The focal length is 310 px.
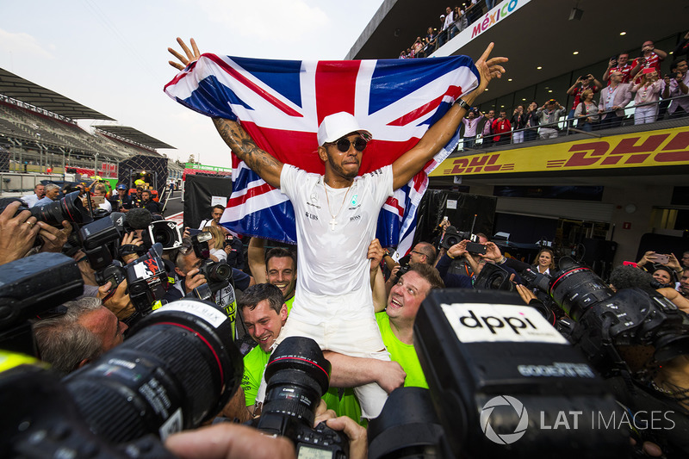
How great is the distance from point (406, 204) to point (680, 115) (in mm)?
6596

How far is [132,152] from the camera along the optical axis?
4378 cm

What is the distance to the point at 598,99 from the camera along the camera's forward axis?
10062 millimetres

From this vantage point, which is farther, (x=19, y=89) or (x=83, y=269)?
(x=19, y=89)

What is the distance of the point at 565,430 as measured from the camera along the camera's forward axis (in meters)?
0.58

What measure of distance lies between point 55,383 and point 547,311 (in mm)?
2470

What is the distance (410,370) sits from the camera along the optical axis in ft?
6.75

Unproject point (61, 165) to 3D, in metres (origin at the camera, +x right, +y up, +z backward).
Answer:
(-17.06, 3.84, -18.64)

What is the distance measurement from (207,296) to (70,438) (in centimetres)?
130

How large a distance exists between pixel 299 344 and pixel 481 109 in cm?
1892

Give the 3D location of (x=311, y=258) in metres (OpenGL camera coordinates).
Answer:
(-0.21, -0.19, -1.97)

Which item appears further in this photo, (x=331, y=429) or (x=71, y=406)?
(x=331, y=429)

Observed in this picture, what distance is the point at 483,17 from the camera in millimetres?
10008

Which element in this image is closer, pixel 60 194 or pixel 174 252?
pixel 174 252

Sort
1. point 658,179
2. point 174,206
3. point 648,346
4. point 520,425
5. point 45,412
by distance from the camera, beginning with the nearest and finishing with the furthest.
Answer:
1. point 45,412
2. point 520,425
3. point 648,346
4. point 658,179
5. point 174,206

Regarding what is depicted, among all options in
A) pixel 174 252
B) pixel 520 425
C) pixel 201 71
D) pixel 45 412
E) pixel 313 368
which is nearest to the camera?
pixel 45 412

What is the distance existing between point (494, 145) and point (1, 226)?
12240 millimetres

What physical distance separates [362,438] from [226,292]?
1.20m

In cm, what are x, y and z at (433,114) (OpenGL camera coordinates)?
(69, 89, -239)

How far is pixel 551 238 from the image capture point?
478 inches

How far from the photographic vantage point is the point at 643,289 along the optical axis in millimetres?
1455

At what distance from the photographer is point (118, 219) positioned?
229 cm

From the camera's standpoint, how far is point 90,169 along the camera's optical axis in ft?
79.0
